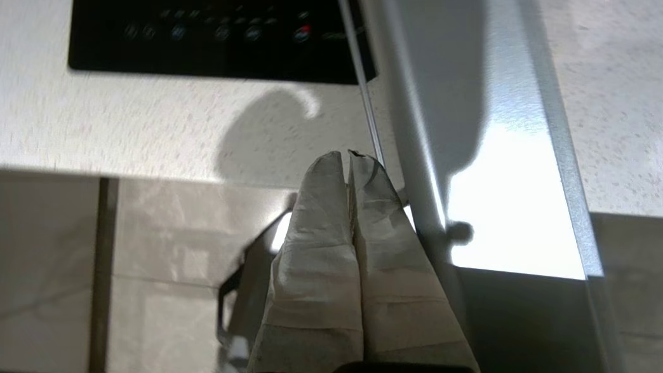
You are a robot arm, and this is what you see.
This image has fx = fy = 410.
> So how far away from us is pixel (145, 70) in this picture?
39.2 cm
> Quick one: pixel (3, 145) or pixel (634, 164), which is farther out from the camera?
Pixel (3, 145)
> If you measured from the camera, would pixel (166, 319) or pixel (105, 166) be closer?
Pixel (105, 166)
